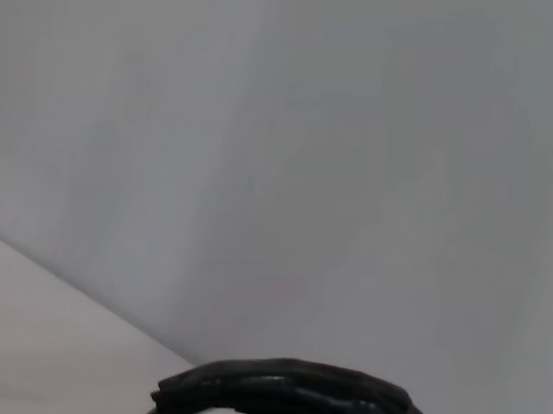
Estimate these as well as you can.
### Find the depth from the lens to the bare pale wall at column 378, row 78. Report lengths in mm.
Maybe 495 millimeters.

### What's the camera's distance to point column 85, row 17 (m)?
It's about 0.664 meters away.

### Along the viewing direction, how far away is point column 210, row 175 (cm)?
About 57.9 centimeters from the camera.

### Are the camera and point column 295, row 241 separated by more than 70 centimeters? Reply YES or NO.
NO

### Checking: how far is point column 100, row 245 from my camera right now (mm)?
648 millimeters, roughly.

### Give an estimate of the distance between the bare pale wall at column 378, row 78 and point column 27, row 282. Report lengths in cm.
Roughly 35.5 centimeters.

